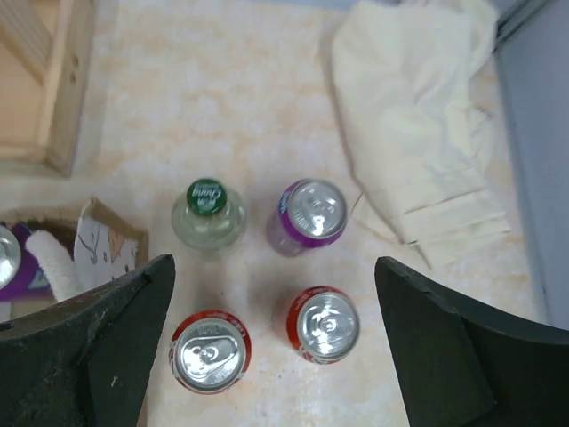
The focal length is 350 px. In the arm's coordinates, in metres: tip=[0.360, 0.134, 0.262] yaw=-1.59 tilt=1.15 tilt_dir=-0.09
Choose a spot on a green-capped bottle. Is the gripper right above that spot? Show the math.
Green-capped bottle: at (206, 214)
Where the gripper would land: (242, 293)
Error right in the picture ~ -0.035 m
Error up in the picture ~ 0.043 m
Picture right, in the arm's axes = (cos(yaw), sin(yaw)) = (cos(-1.59), sin(-1.59)) = (-0.019, -1.000)
Picture up, in the arm's axes = (-sin(yaw), cos(yaw)) = (1.000, -0.019)
Move = error right * picture right + error up * picture up = -0.035 * (-0.019, -1.000) + 0.043 * (1.000, -0.019) = (0.044, 0.034) m
Target = tip + move = (0.360, 0.134) + (0.044, 0.034) = (0.404, 0.168) m
Distance to move = sqrt(0.044**2 + 0.034**2) = 0.056 m
Lined up (within 0.02 m)? 0.056 >= 0.02, so no
